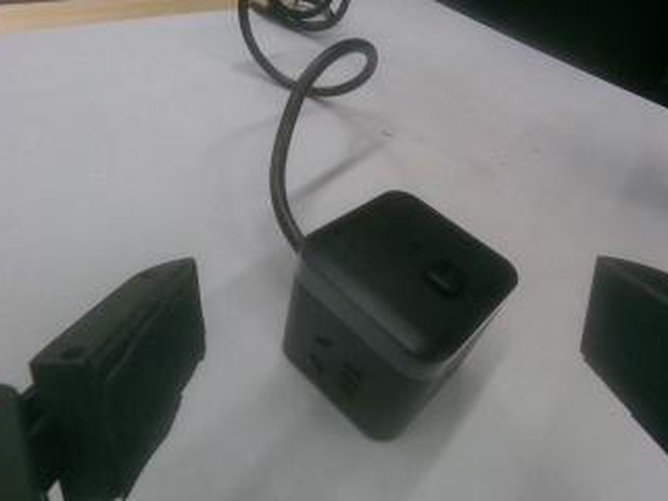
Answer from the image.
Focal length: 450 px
Operator: Say the depth of the spot at [92, 24]. I need it in mm. Leave out the unit.
Robot: 348
Operator: What depth does the camera see the spot at [142, 393] at? I need it in mm. Leave out the unit.
Robot: 67
Operator: how far away is the spot at [652, 385] from the camera in this shot
I need it in mm. Leave out the unit.
Robot: 76
